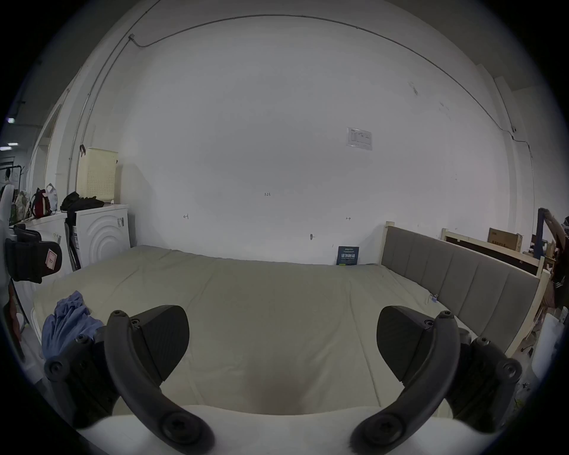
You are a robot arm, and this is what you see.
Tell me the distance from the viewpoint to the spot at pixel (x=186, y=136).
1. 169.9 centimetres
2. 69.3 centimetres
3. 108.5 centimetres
3.
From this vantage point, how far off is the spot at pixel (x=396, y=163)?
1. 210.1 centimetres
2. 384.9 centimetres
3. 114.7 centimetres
3.
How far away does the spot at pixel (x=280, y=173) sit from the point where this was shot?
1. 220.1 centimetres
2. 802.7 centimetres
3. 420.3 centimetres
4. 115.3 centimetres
4.
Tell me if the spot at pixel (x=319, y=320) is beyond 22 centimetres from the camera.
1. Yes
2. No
1.
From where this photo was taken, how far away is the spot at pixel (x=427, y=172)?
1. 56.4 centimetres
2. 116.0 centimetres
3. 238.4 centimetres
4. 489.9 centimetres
2.
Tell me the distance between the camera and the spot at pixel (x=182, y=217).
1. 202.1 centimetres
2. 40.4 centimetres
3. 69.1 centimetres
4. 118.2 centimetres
4.
